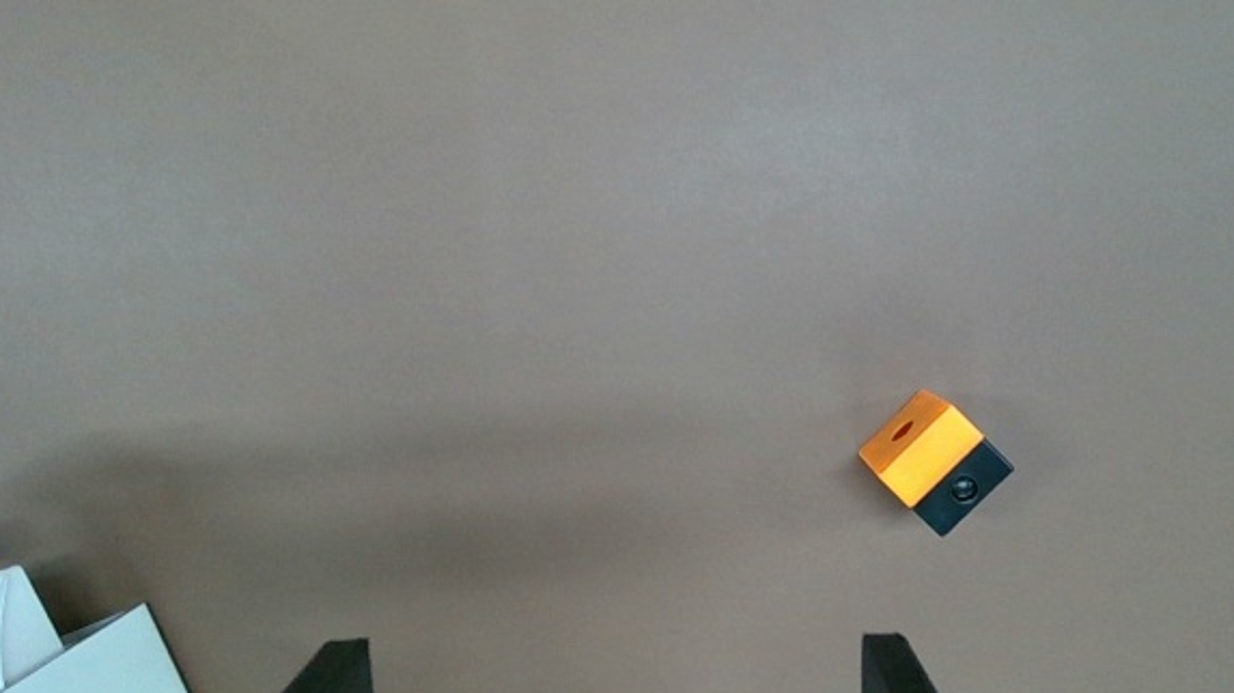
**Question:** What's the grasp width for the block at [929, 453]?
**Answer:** 8.7 centimeters

